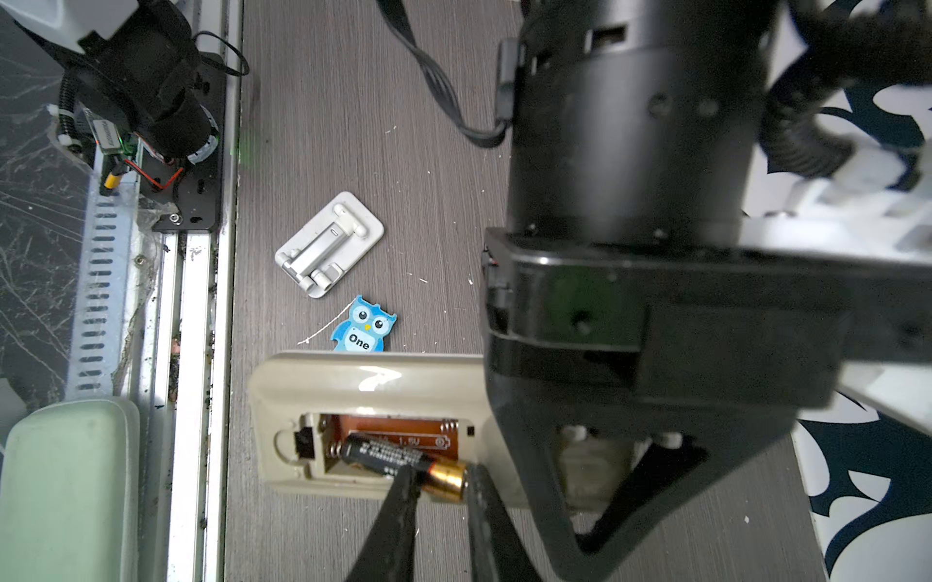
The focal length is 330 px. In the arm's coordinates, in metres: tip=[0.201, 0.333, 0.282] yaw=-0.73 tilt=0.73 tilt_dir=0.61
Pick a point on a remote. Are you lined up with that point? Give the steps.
Remote: at (363, 383)
Going straight down, the gripper lands at: (437, 474)
Offset right in the picture ≈ -0.024 m
Offset up in the picture ≈ 0.025 m
Picture right, in the arm's axes = (cos(yaw), sin(yaw)) = (cos(-0.73), sin(-0.73)) = (0.745, -0.667)
Picture up, in the arm's axes = (-sin(yaw), cos(yaw)) = (0.667, 0.745)
Move = offset right × picture right + offset up × picture up = -0.024 × (0.745, -0.667) + 0.025 × (0.667, 0.745) = (-0.001, 0.035) m
Goal = tip + move = (0.201, 0.333) + (-0.001, 0.035) = (0.200, 0.368) m
Distance to move = √((-0.001)² + 0.035²) = 0.035 m
Lined up (within 0.02 m)? 0.035 ≥ 0.02, so no
